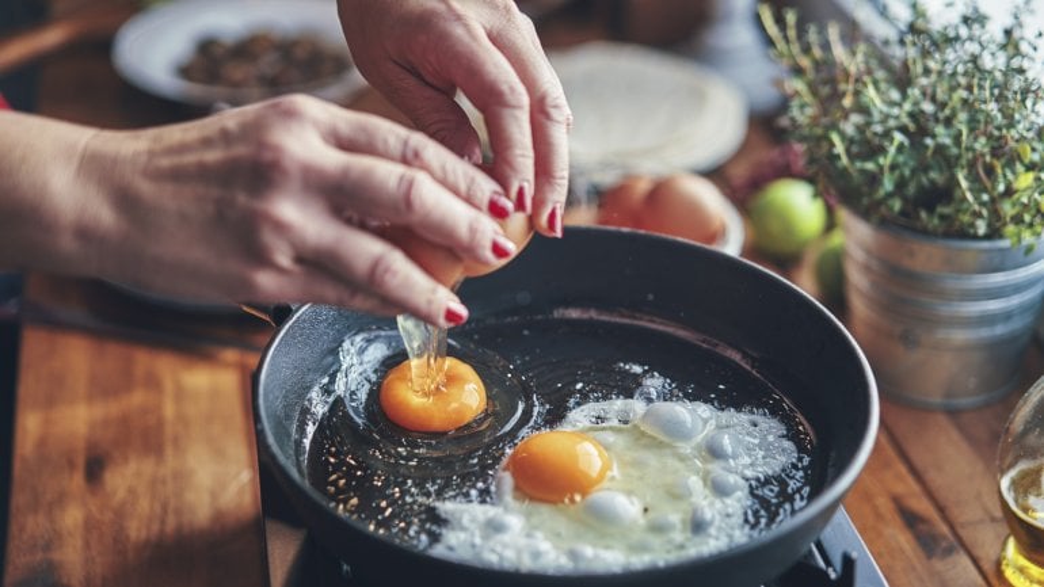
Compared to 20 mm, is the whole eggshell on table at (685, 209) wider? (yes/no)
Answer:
Yes.
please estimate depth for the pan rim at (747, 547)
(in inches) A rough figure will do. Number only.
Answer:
25
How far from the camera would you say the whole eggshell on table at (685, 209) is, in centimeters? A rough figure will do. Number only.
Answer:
99
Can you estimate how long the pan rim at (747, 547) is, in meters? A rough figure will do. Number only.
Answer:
0.24
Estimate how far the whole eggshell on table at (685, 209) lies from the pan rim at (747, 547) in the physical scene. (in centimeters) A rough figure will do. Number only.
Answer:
38
